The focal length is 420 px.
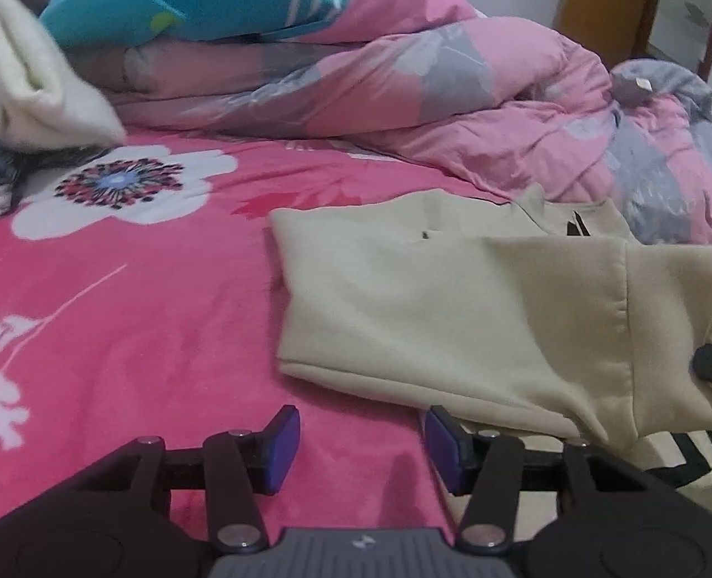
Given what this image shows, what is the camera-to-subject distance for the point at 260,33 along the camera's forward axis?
1.564 ft

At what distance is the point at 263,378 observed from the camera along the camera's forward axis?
19.2 centimetres

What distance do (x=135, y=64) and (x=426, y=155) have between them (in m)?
0.46

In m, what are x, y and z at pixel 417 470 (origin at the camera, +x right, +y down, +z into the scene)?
(0.026, 0.078, 0.165)

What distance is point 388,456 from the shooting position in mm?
169

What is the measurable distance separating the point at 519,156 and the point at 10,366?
0.63 m

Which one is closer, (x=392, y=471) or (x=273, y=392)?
(x=392, y=471)

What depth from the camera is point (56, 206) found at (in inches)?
11.90

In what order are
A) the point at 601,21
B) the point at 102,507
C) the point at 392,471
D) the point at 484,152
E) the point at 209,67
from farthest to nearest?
the point at 601,21 > the point at 484,152 > the point at 209,67 > the point at 392,471 > the point at 102,507

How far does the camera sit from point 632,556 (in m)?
0.04

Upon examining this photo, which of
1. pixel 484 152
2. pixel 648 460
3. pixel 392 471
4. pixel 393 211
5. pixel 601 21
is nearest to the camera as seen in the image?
pixel 392 471

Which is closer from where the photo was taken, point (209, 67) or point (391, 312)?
point (391, 312)

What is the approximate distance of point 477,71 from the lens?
564 millimetres

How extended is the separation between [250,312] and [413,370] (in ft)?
0.35

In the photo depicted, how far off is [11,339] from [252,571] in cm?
20.8

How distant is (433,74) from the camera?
0.55 meters

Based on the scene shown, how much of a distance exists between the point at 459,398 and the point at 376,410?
44 millimetres

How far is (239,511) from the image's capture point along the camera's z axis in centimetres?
6.6

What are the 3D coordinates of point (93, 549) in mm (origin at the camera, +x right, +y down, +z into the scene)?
(-43, 41, 47)

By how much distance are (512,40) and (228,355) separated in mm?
724

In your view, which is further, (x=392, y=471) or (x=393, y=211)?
(x=393, y=211)

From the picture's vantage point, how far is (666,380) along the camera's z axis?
5.67 inches

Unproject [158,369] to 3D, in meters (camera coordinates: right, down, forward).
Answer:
(-0.094, 0.037, 0.179)
